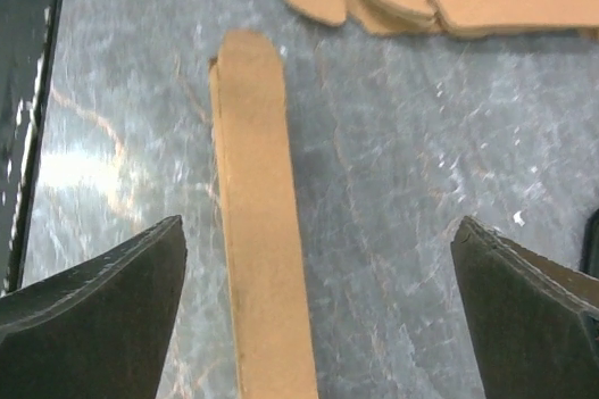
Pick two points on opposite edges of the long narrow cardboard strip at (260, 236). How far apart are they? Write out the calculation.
Real size ≈ 3.0 cm
Edge pixels: (225, 240), (297, 232)
Size in pixels = √((297 - 225)² + (240 - 232)²) = 72 px
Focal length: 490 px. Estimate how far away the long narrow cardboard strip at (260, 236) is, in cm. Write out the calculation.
Distance = focal length × real size / size in pixels = 490 × 3.0 / 72 = 20.4 cm
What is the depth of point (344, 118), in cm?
37.8
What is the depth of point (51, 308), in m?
0.079
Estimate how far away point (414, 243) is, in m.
0.364
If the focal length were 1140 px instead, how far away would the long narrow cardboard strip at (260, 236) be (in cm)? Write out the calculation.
Distance = focal length × real size / size in pixels = 1140 × 3.0 / 72 = 47.5 cm
